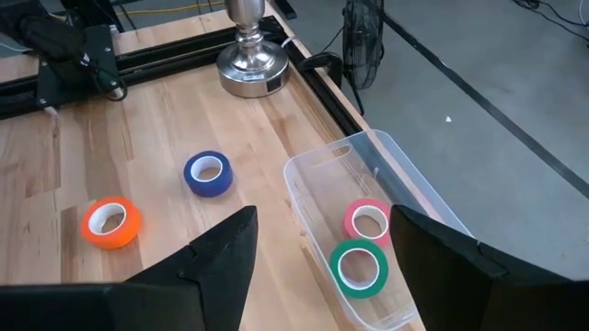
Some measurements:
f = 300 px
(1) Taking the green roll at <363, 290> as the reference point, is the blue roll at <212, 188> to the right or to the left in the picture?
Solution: left
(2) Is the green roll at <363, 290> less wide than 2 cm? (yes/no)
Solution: no
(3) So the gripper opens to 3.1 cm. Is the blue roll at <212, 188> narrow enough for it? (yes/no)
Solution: no
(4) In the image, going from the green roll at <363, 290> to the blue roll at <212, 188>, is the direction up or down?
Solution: up
